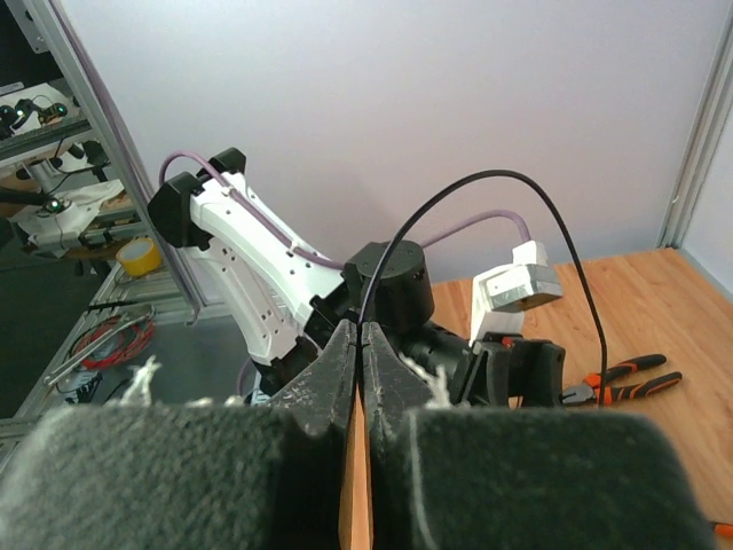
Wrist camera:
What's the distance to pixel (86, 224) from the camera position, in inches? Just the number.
52.3

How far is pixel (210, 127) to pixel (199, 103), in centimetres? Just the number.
4.2

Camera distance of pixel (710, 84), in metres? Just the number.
0.740

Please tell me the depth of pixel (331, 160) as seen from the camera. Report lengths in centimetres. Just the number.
80.6

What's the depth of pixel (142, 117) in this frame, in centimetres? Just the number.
74.9

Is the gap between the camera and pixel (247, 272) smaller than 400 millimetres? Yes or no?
No

